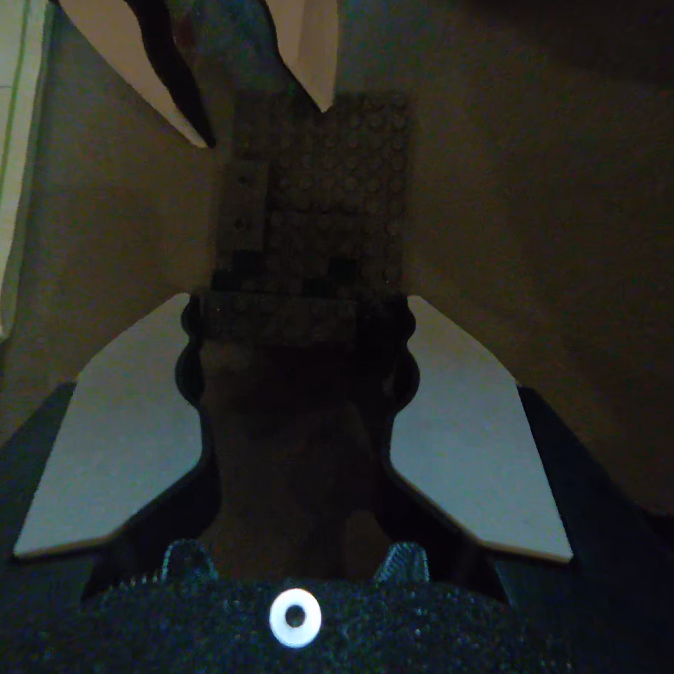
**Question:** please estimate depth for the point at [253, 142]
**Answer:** 15.1cm

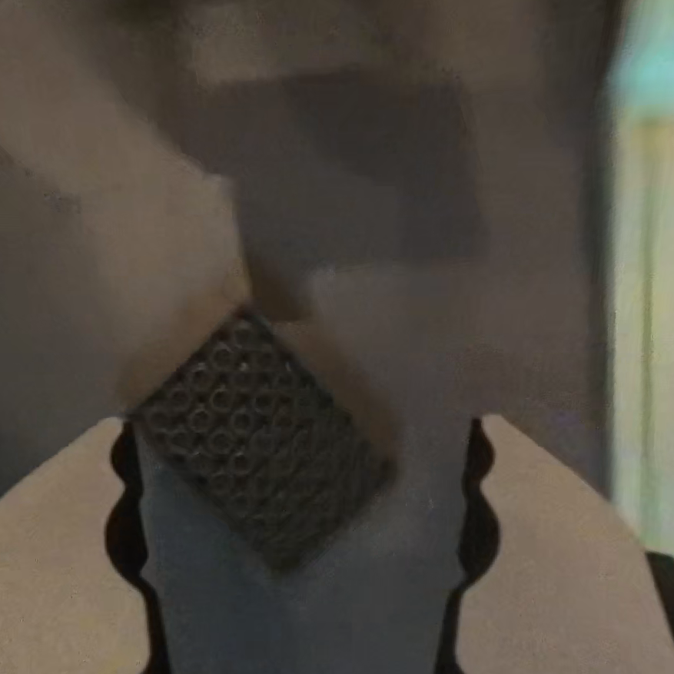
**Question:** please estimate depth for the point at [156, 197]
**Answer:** 17.8cm

